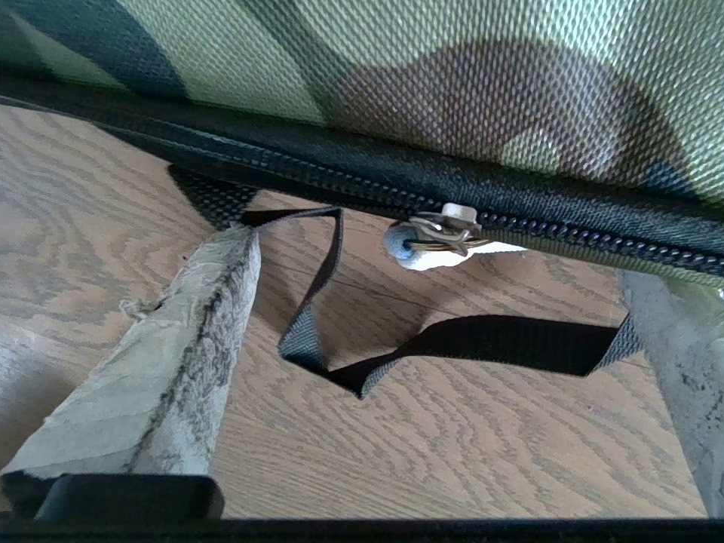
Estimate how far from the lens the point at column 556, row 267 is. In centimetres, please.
22.9 cm.
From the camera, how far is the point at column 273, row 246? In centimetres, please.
30.3 cm.
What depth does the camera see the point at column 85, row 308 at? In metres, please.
0.410 m.
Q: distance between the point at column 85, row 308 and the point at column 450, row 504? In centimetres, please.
32.4 cm.
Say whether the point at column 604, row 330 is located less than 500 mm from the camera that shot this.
Yes.
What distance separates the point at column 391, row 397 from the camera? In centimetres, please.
30.0 cm.
